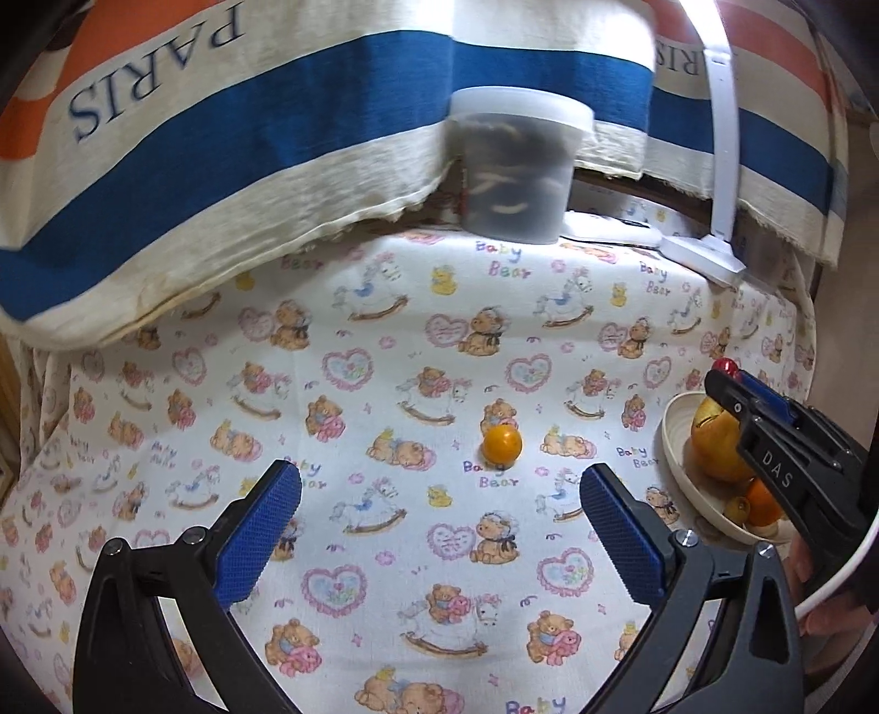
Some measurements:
If the yellow apple slides right in the image, does the sideways gap between it and the small orange at 501,445 get smaller?
No

Would the left arm have the shorter reach to the yellow apple, if arms stood at the photo's left and right edges?
No

